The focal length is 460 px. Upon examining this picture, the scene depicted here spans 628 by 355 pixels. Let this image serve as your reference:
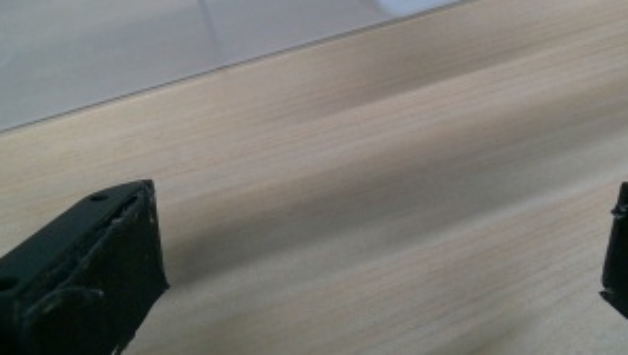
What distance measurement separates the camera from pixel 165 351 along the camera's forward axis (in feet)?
0.375

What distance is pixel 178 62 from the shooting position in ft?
0.478

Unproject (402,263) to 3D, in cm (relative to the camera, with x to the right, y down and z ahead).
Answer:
(2.4, 2.3, 12.0)

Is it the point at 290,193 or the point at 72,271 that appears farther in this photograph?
the point at 290,193

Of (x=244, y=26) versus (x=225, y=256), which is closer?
(x=225, y=256)

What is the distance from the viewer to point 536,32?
14.7 centimetres

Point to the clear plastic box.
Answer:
(104, 15)

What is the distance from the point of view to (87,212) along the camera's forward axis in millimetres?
79

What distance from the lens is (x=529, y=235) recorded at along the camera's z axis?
0.121 m

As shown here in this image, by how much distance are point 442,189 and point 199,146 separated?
0.071 meters

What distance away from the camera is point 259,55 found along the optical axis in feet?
0.479

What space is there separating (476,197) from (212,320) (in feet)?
0.255

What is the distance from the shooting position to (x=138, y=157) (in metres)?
0.135

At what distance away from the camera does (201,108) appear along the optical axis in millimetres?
140

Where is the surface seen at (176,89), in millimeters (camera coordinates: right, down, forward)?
(-42, -27, 143)

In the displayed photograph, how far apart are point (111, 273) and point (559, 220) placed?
0.111m

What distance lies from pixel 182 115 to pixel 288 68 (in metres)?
0.035

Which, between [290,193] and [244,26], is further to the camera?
[244,26]
